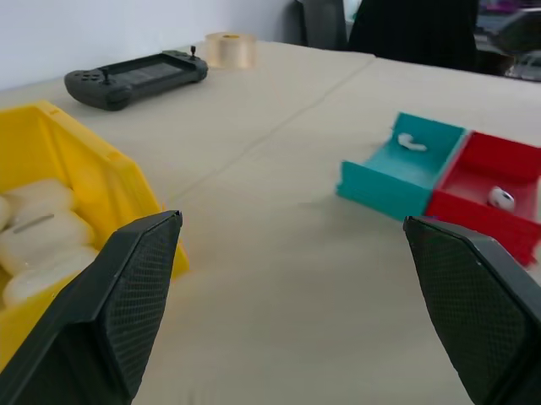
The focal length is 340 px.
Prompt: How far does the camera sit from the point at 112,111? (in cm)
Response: 48.8

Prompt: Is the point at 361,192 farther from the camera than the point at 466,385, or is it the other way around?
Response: point at 361,192

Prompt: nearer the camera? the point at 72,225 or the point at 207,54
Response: point at 72,225

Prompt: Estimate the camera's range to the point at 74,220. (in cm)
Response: 26.7

